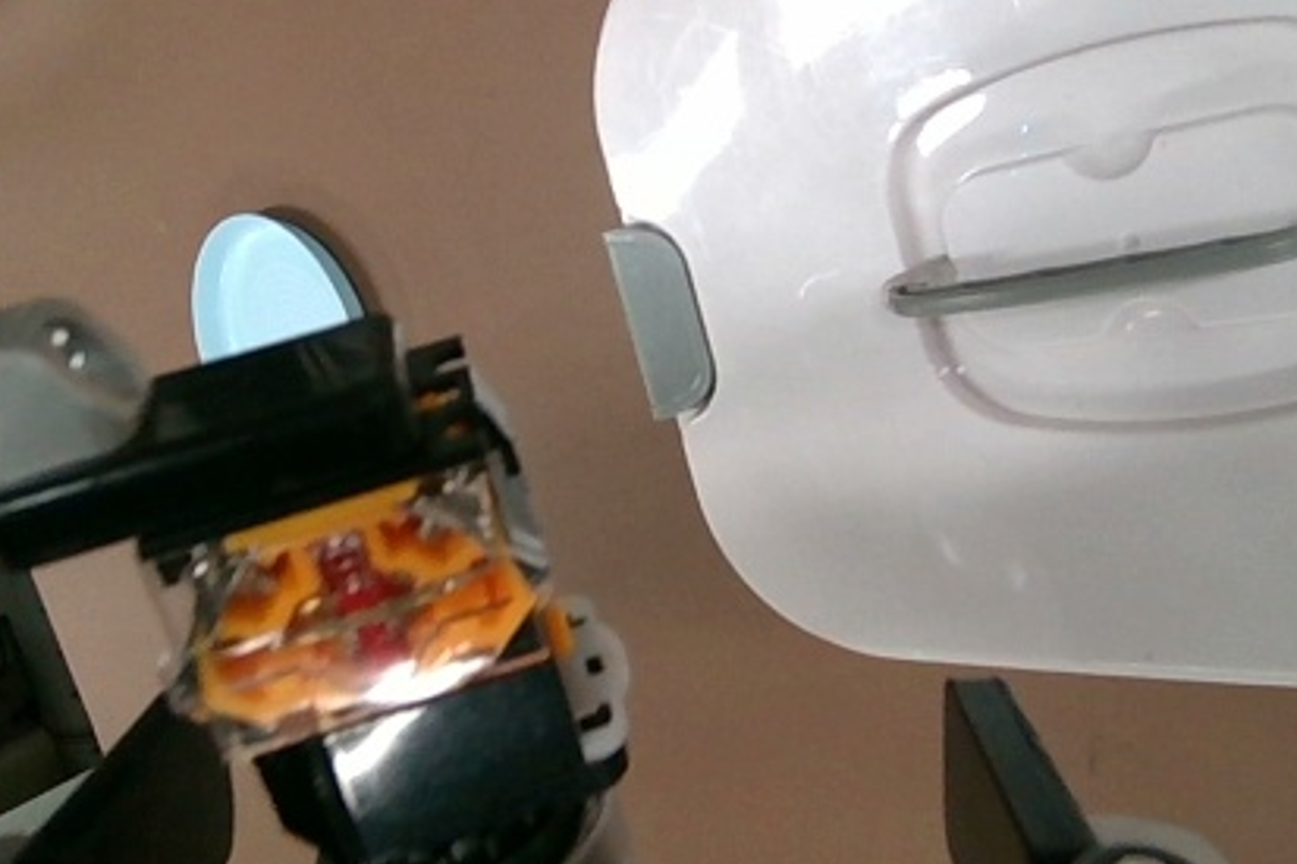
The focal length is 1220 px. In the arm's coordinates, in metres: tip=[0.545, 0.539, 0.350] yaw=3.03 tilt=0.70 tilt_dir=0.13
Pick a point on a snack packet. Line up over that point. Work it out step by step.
Snack packet: at (353, 601)
Where the gripper would land: (1103, 330)
Gap right in the picture ≈ -0.073 m
Gap up in the picture ≈ -0.018 m
Picture right, in the arm's axes = (cos(yaw), sin(yaw)) = (cos(3.03), sin(3.03)) = (-0.994, 0.111)
Picture up, in the arm's axes = (-sin(yaw), cos(yaw)) = (-0.111, -0.994)
Move = gap right × picture right + gap up × picture up = -0.073 × (-0.994, 0.111) + (-0.018) × (-0.111, -0.994) = (0.075, 0.010) m
Goal = tip + move = (0.545, 0.539) + (0.075, 0.010) = (0.620, 0.549) m
Distance to move = √(0.075² + 0.010²) = 0.076 m
Lined up to begin with (within 0.02 m)? 0.076 ≥ 0.02, so no
